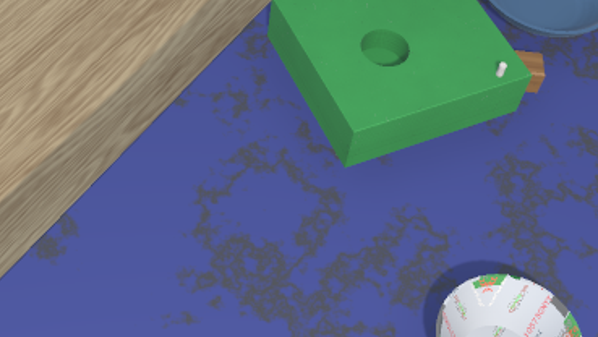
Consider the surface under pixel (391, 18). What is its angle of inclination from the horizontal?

Around 0°.

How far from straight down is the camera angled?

Around 36°.

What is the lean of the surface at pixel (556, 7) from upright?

Around 90°.

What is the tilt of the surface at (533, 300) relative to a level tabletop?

Around 57°.

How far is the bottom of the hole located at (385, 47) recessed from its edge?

Around 1.9 cm.

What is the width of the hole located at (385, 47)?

Around 3.3 cm.

